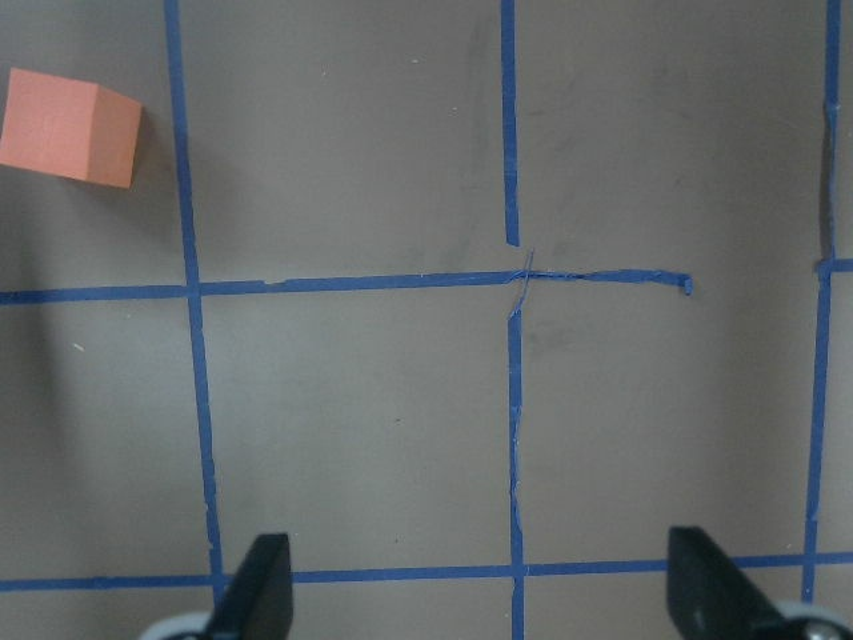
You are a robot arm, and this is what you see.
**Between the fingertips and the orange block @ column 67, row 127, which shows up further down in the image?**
the fingertips

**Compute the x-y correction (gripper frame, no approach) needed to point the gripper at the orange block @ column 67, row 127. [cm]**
left: 24.8 cm / up: 15.8 cm

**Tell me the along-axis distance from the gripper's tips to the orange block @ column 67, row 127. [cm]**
25.2 cm

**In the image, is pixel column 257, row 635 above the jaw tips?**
no

